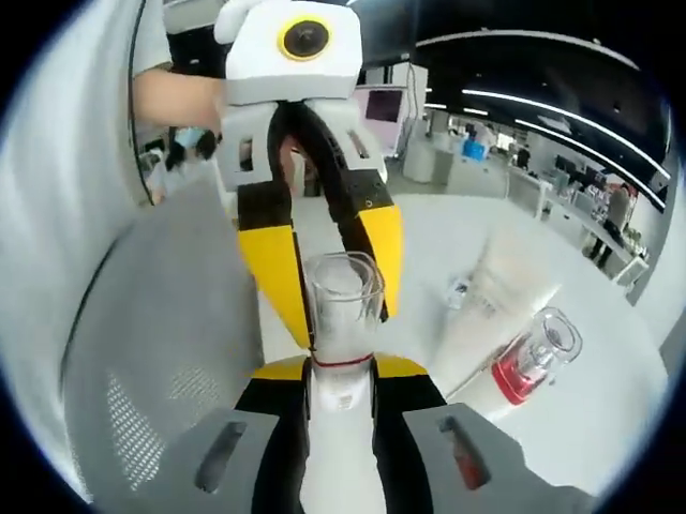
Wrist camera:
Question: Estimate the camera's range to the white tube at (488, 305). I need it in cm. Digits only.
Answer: 12.2

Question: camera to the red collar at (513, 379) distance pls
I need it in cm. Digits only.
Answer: 9.0

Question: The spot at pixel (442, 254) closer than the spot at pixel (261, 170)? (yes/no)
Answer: No.

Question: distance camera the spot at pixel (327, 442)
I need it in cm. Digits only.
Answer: 16.0

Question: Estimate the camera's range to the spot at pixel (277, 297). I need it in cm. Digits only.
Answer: 8.2

